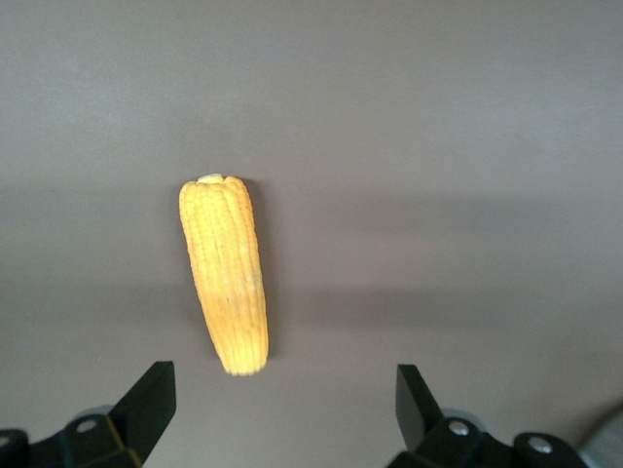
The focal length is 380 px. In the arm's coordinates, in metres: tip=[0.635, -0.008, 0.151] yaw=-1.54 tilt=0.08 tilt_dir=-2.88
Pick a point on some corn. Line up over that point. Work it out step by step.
Corn: pixel (215, 204)
Going straight down, the gripper lands at: (295, 273)
Error right in the picture ~ -0.051 m
Error up in the picture ~ 0.064 m
Picture right, in the arm's axes = (cos(yaw), sin(yaw)) = (cos(-1.54), sin(-1.54)) = (0.031, -1.000)
Picture up, in the arm's axes = (-sin(yaw), cos(yaw)) = (1.000, 0.031)
Move = error right * picture right + error up * picture up = -0.051 * (0.031, -1.000) + 0.064 * (1.000, 0.031) = (0.062, 0.053) m
Target = tip + move = (0.635, -0.008) + (0.062, 0.053) = (0.697, 0.045) m
Length of the move = sqrt(0.062**2 + 0.053**2) = 0.082 m
Already lined up (within 0.02 m)? 0.082 >= 0.02, so no
